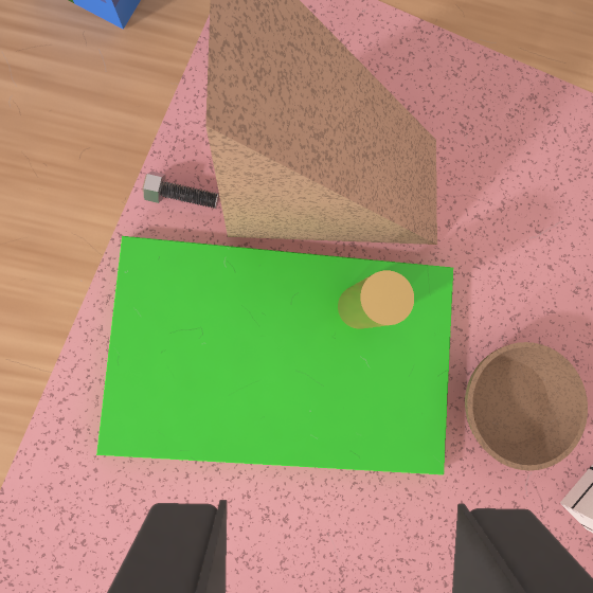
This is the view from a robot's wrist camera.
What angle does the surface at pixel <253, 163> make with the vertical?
0 degrees

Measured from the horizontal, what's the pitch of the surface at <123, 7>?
90 degrees

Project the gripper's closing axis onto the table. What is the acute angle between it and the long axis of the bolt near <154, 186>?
10 degrees

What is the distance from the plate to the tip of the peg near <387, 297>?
4.8 centimeters

